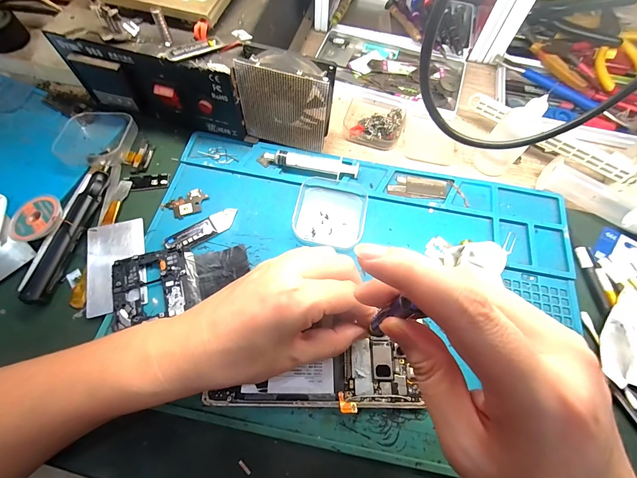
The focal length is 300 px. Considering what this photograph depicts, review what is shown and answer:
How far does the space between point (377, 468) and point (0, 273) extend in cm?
33.0

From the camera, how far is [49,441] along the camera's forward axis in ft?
0.56

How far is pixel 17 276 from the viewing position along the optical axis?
24.6 cm

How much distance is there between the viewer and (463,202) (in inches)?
11.36

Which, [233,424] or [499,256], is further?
[499,256]

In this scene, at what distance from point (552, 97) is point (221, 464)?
0.49 meters

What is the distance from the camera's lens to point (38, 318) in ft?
0.78

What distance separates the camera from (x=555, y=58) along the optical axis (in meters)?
0.35

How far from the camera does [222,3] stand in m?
0.25

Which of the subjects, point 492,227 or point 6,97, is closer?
point 492,227

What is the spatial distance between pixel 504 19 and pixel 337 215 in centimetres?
30.3

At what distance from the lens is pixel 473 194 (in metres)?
0.29

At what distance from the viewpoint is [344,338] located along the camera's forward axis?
0.673 ft

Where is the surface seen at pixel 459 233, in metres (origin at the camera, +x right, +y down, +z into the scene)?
(0.131, -0.005, 0.278)

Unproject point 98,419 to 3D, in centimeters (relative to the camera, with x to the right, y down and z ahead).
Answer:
(-12.8, 10.5, 17.5)

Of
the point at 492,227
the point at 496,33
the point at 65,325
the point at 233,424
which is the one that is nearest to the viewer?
the point at 233,424

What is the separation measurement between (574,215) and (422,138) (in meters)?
0.17

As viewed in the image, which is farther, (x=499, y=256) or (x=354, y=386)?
(x=499, y=256)

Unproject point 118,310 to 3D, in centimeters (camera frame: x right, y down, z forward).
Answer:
(-15.8, 5.6, 23.7)

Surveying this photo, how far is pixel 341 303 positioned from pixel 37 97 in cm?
39.9

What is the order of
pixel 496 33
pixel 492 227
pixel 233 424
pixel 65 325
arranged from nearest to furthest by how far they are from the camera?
pixel 233 424 < pixel 65 325 < pixel 492 227 < pixel 496 33

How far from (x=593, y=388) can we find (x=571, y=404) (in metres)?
0.02

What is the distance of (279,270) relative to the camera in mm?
185
